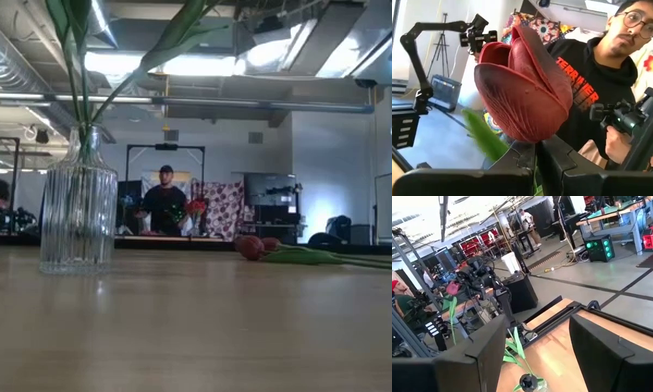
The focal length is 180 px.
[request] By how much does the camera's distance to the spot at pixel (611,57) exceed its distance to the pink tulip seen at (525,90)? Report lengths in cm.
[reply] around 58.6 cm
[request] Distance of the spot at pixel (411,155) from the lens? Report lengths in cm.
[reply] around 185.2 cm
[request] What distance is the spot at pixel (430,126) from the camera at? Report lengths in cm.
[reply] around 254.8 cm
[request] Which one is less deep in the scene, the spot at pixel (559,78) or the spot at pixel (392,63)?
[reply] the spot at pixel (559,78)
